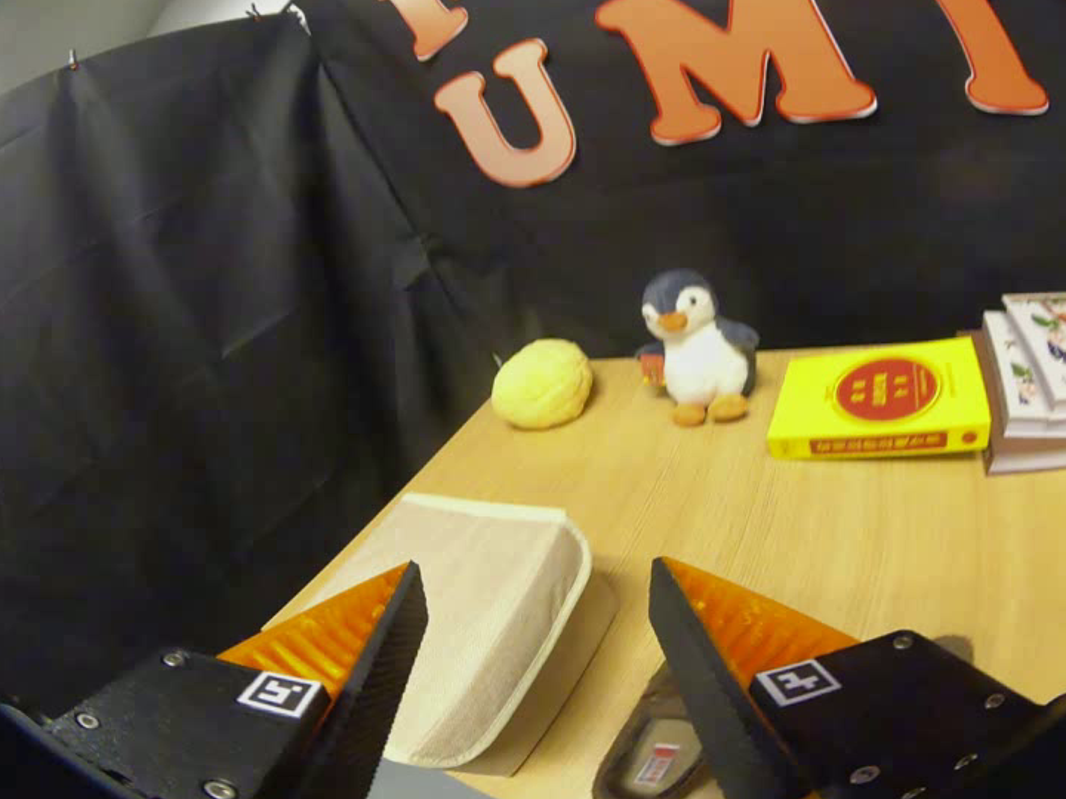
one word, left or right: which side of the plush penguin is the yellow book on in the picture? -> right
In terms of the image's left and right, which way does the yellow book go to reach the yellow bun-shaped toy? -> left
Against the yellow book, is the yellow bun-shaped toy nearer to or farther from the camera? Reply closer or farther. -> farther
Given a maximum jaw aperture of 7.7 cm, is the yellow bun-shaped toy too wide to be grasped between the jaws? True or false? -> true
